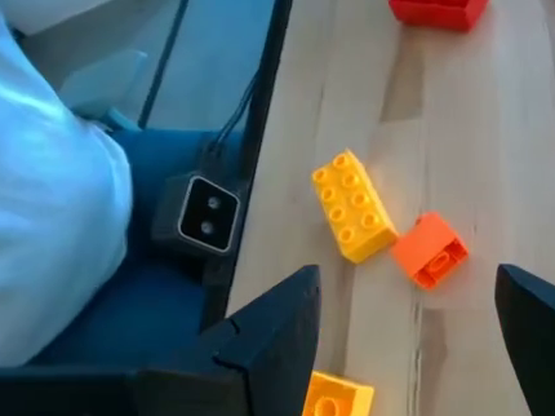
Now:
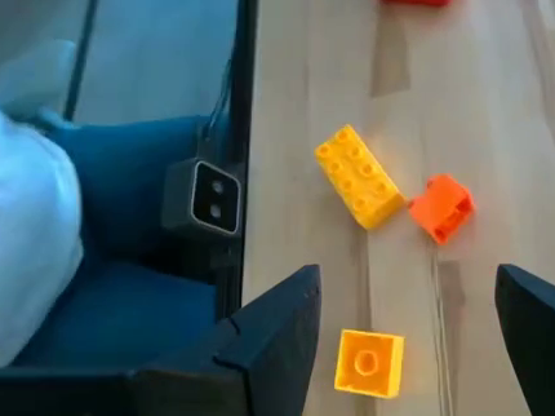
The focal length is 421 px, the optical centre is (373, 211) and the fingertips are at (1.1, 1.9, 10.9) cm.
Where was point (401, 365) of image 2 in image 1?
out of view
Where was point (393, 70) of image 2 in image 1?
[405, 96]
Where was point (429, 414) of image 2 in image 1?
out of view
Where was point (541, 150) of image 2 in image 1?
[553, 196]
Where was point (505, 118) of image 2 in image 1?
[517, 155]
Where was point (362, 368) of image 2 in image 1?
out of view
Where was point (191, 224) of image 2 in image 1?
[177, 238]
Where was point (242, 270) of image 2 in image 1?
[230, 290]
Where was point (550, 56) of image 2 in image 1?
out of view
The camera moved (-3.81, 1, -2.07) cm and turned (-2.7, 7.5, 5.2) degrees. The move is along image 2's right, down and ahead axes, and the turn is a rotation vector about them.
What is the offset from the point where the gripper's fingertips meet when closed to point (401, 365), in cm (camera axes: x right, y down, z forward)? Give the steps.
Match in image 1: out of view, so can't triangulate
Depth by eye ≈ 23.7 cm
Right of the camera = (x − centre x) × depth ÷ focal length = (401 − 373) × 23.7 ÷ 421 = 1.6 cm
Down from the camera = (y − centre y) × depth ÷ focal length = (365 − 211) × 23.7 ÷ 421 = 8.7 cm
From the fingertips = (right, down, depth) − fingertips = (1.6, 8.7, 23.7) − (1.1, 1.9, 10.9) = (0.5, 6.8, 12.8) cm
Would closing now pinch that exact spot? no
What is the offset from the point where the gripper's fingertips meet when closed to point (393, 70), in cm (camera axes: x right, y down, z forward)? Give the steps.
Match in image 1: (405, 96)
Lens distortion: small
Corrected for the turn = (405, 96) rotated by (2.7, -7.5, -5.2) degrees = (338, 74)
Disparity in x = 338 − 393 = -55 px
Pixels from centre = 338 − 373 = -35 px
Depth = (focal length × move right − pixels from centre × move ahead) ÷ disparity = (421 × (-3.81) − (-35) × (-2.07)) ÷ (-55) = (-1604.01 − 72.45) ÷ (-55) = -1676.46 ÷ (-55) = 30.5 cm
Right of the camera = (x − centre x) × depth ÷ focal length = (393 − 373) × 30.5 ÷ 421 = 1.4 cm
Down from the camera = (y − centre y) × depth ÷ focal length = (70 − 211) × 30.5 ÷ 421 = -10.2 cm
From the fingertips = (right, down, depth) − fingertips = (1.4, -10.2, 30.5) − (1.1, 1.9, 10.9) = (0.3, -12.1, 19.6) cm
Would closing now pinch that exact spot? no
